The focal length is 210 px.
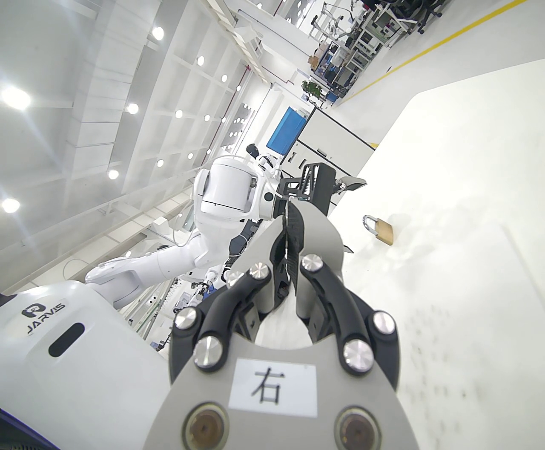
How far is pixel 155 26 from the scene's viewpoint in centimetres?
315.6

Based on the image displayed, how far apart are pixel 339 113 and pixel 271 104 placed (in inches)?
86.26

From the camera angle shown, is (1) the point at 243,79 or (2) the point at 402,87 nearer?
(2) the point at 402,87

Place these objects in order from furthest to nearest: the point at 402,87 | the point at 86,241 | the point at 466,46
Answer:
the point at 86,241, the point at 402,87, the point at 466,46

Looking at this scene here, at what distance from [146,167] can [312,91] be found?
16.803ft

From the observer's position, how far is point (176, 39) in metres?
3.688

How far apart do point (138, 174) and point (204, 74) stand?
294.5 cm

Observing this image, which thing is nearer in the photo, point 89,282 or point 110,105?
point 89,282

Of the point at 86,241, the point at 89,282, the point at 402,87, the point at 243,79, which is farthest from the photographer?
the point at 243,79

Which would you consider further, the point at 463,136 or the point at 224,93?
the point at 224,93

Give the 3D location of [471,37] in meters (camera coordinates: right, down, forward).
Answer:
(1.753, -1.616, 1.702)

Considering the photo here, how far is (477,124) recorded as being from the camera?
306 millimetres

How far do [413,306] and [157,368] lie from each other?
1.680ft

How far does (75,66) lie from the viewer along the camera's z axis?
7.946ft

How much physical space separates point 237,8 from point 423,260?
711.3cm

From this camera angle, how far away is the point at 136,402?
0.327 metres

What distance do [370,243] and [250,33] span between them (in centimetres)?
637.6

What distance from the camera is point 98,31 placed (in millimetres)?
2429

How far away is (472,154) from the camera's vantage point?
0.290 metres

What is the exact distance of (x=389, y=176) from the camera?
18.62 inches

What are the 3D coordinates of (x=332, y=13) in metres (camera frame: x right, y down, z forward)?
(1.370, -5.348, 5.215)

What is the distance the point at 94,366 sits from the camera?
0.323 meters

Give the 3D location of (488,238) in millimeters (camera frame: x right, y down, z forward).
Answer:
(231, 30, 217)
